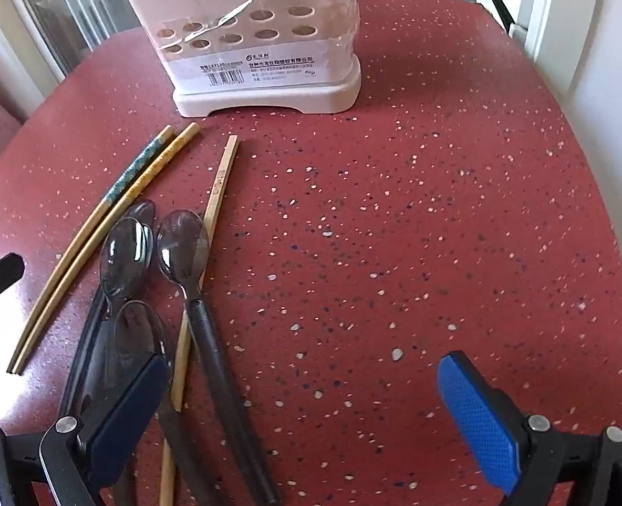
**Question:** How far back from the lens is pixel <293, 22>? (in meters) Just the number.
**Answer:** 0.164

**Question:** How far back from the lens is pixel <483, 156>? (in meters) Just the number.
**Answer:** 0.190

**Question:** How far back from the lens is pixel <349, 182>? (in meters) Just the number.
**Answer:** 0.188

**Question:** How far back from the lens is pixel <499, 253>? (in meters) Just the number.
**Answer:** 0.155

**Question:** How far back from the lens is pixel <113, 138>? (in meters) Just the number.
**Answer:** 0.255

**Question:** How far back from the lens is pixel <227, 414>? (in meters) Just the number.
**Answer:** 0.128

